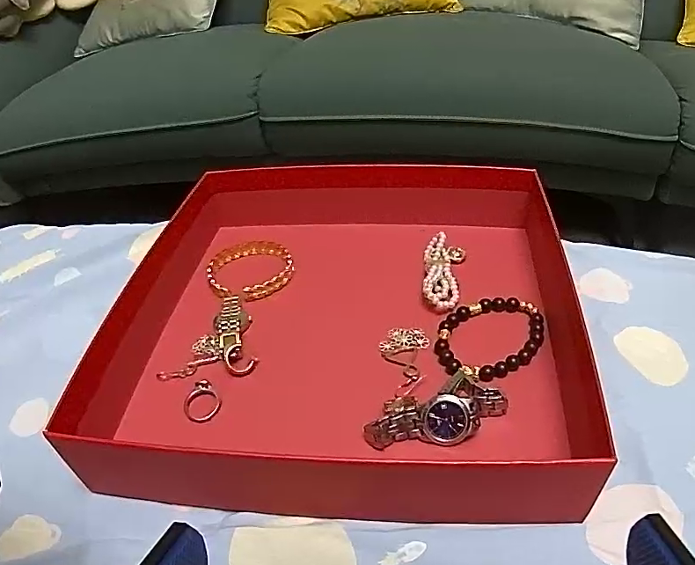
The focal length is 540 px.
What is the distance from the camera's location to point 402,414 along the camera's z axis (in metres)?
0.247

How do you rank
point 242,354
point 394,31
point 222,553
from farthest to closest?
point 394,31 > point 242,354 > point 222,553

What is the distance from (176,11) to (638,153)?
1.051 m

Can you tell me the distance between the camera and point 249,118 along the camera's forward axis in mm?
909

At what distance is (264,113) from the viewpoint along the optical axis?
0.899 metres

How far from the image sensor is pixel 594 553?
0.188 m

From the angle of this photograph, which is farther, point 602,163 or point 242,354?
point 602,163

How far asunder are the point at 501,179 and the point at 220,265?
8.04 inches

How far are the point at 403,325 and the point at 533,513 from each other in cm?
14.2

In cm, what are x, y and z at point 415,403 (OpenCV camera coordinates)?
(3.3, 5.8, 25.4)

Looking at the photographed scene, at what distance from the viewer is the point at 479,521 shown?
8.08 inches

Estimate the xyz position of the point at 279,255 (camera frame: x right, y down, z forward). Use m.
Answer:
(-0.048, -0.019, 0.378)

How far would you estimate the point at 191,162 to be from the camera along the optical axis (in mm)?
992

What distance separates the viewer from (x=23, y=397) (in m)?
0.296

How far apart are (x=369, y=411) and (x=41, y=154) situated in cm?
106.2

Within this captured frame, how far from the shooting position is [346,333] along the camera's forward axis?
31.3 centimetres

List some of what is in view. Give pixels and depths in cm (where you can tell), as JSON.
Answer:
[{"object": "ring", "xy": [201, 403]}, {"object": "shallow red box", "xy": [325, 491], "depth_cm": 20.1}, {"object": "orange bangle", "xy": [252, 268]}, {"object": "dark bead bracelet", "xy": [492, 339]}, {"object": "pearl strand", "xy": [441, 277]}, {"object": "gold watch", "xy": [230, 328], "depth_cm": 30.6}]

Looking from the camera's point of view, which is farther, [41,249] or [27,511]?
[41,249]
